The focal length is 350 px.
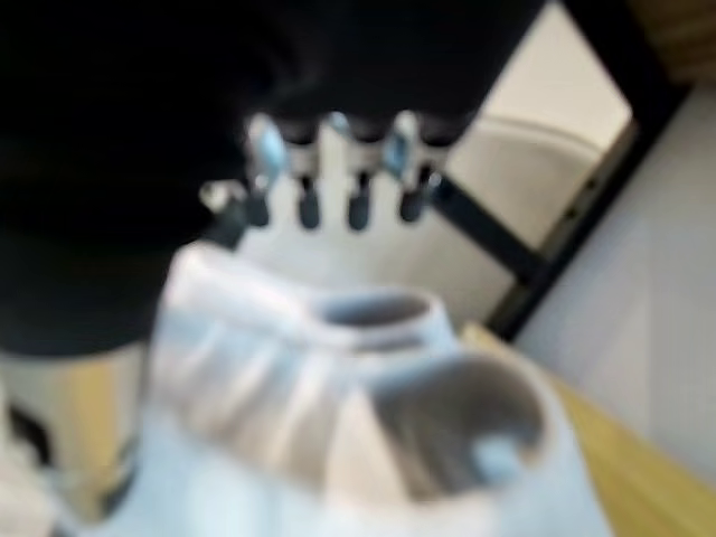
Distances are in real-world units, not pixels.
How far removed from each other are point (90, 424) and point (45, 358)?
0.019 m

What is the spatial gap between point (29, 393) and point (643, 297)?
638mm

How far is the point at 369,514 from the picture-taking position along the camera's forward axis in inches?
4.56

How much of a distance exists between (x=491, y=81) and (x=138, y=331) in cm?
8.8

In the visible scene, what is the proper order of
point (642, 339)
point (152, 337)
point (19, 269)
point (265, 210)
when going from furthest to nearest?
1. point (642, 339)
2. point (265, 210)
3. point (152, 337)
4. point (19, 269)

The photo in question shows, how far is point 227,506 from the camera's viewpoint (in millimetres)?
105

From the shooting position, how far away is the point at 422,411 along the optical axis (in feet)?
0.544

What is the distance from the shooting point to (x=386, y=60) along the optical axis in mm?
67

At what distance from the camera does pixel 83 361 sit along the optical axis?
6.3 cm

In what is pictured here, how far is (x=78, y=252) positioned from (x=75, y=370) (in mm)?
25

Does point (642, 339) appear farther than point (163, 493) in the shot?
Yes

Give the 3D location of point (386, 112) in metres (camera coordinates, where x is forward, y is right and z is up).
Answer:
(0.080, 0.010, 0.039)

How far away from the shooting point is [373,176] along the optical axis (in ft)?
0.493

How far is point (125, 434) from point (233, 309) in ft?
0.352

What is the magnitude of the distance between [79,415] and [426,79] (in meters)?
0.095

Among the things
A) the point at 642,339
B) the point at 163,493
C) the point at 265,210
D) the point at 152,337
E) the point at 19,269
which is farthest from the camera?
the point at 642,339

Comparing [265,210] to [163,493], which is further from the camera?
[265,210]

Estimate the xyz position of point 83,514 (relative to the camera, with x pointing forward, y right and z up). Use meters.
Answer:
(0.084, -0.061, -0.055)

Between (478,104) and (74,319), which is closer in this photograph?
(74,319)

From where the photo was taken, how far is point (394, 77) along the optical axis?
0.071 metres

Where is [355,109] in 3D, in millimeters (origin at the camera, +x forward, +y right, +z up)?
(79, 3, 39)

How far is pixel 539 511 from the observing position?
0.131m

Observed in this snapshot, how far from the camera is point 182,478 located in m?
0.104
